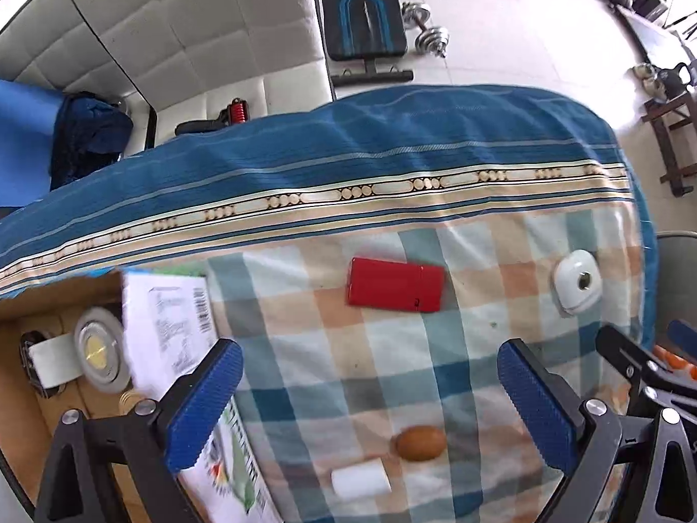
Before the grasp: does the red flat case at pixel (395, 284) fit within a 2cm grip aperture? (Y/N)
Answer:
N.
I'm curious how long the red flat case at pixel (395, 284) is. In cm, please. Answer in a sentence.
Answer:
That's around 7.1cm.
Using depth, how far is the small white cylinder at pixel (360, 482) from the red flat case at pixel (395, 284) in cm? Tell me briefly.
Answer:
Best guess: 16.2cm.
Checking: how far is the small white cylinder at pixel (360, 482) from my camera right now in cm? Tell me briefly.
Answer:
Depth: 19.5cm.
